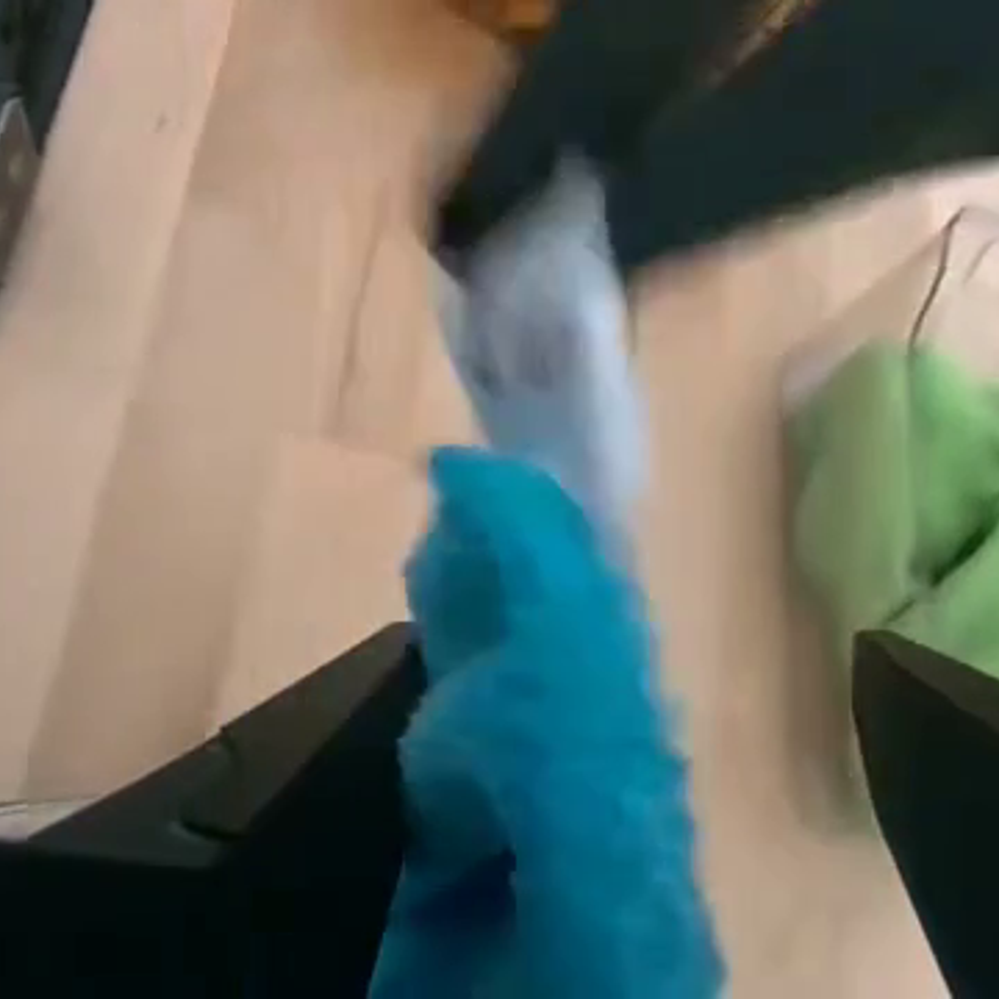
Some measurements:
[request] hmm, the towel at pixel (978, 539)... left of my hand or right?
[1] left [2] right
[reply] 2
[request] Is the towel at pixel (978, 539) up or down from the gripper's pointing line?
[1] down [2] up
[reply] 1
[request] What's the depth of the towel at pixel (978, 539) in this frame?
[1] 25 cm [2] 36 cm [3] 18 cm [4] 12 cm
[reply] 2
